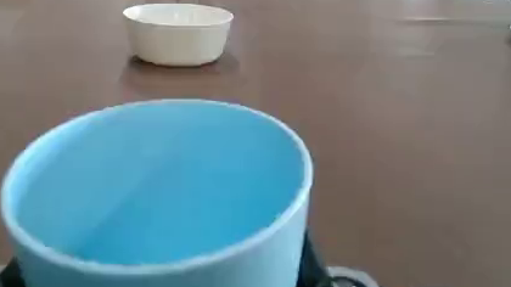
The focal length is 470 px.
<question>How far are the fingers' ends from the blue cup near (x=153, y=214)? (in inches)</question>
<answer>The blue cup near (x=153, y=214) lies roughly 0.5 inches from the fingertips.</answer>
